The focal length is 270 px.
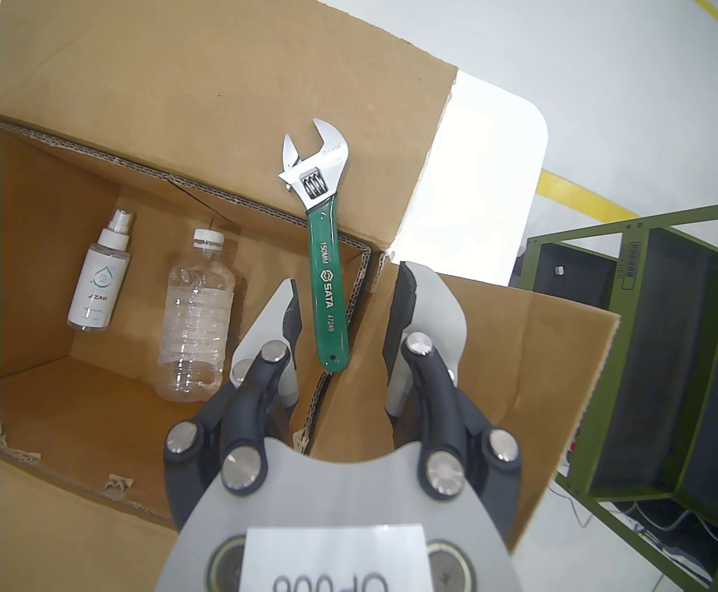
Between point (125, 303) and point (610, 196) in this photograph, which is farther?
point (610, 196)

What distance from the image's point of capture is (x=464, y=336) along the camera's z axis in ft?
0.295

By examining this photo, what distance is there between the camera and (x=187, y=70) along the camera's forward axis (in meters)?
0.148

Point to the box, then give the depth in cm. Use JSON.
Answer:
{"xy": [169, 84], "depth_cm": 14.8}

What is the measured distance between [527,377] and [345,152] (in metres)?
0.141

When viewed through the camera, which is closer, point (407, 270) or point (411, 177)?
point (407, 270)

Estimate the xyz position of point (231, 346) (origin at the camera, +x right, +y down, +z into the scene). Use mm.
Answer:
(-144, 72, 327)

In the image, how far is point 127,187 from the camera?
299 mm

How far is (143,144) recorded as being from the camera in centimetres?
15.4

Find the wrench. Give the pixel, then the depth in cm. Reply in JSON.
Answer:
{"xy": [324, 281], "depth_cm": 16.6}

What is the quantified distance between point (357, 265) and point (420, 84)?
0.385 ft

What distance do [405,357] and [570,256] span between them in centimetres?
111.6

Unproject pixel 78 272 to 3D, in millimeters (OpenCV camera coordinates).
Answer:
(-305, -18, 287)

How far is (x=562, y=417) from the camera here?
0.085 m

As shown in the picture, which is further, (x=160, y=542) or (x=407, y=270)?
(x=160, y=542)

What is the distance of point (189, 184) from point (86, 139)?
0.066m

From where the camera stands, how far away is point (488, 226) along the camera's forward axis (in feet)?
1.149

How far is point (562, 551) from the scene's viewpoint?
1.068 meters

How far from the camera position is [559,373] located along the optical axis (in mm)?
89
